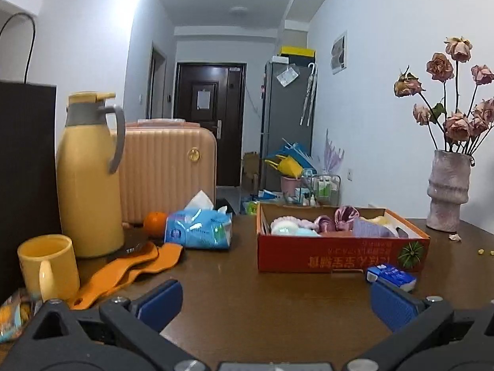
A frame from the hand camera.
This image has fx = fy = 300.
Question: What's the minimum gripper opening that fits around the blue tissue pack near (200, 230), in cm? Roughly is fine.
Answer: roughly 8 centimetres

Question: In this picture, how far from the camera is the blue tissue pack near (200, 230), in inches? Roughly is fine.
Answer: Approximately 22 inches.

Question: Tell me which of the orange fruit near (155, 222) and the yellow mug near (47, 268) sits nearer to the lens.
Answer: It looks like the yellow mug is nearer.

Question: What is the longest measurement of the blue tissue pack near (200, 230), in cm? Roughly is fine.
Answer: About 13 centimetres, I think.

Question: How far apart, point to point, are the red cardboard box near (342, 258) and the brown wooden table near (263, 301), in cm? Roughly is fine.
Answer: It comes to 16 centimetres.

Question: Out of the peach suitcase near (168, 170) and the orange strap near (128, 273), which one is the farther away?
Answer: It would be the peach suitcase.

